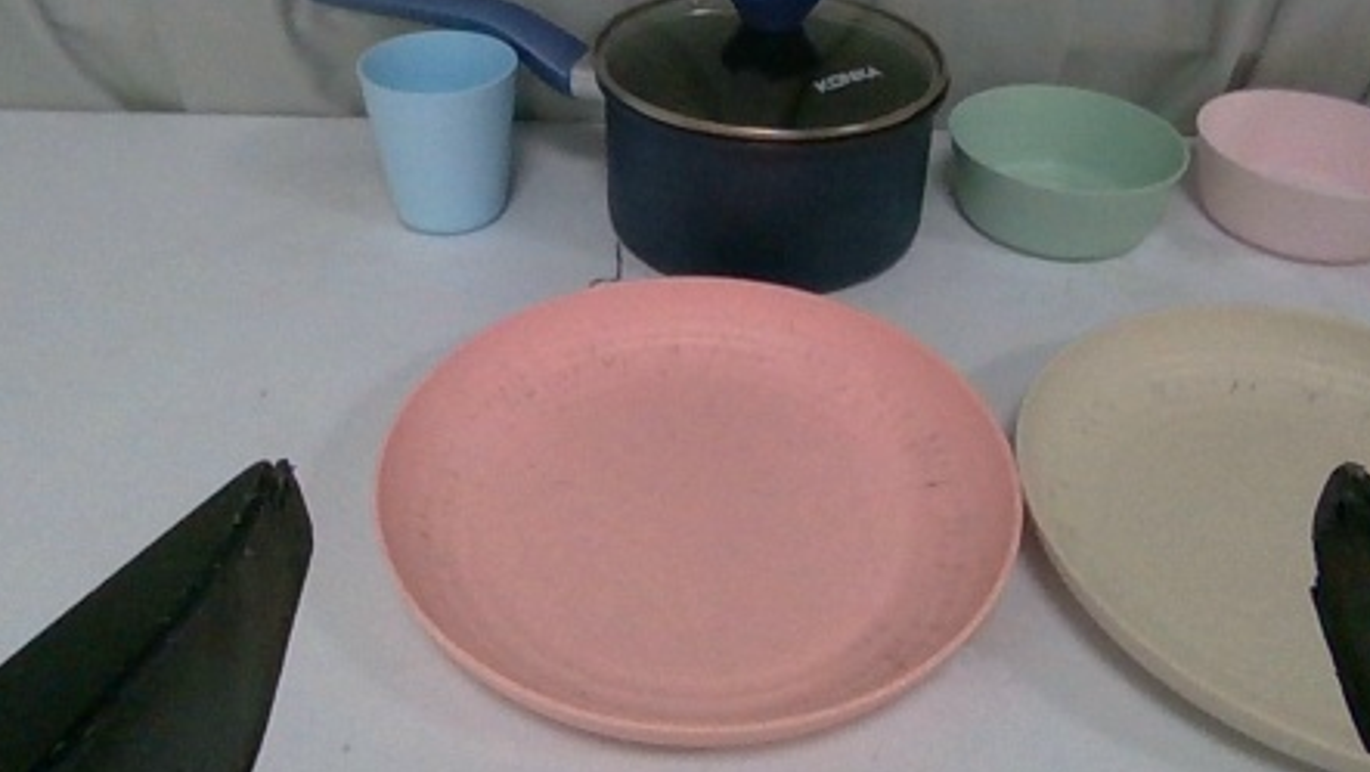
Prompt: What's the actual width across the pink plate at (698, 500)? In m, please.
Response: In reality, the pink plate at (698, 500) is 0.22 meters wide.

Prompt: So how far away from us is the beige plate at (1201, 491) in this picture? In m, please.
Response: The beige plate at (1201, 491) appears at a camera distance of 0.46 meters.

